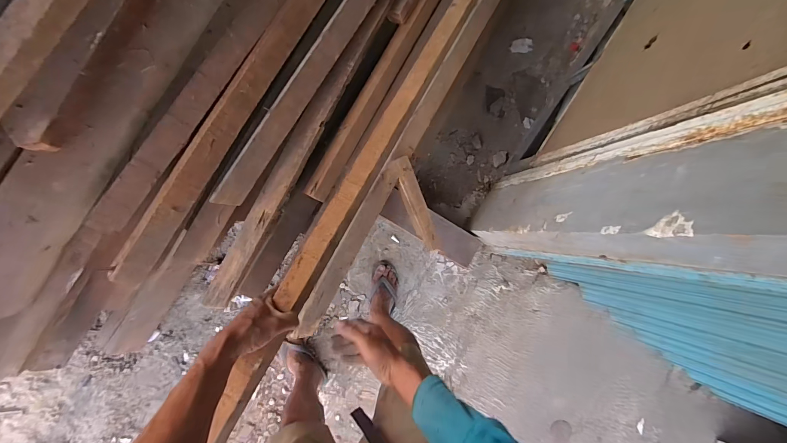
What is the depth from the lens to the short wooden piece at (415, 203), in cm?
95.3
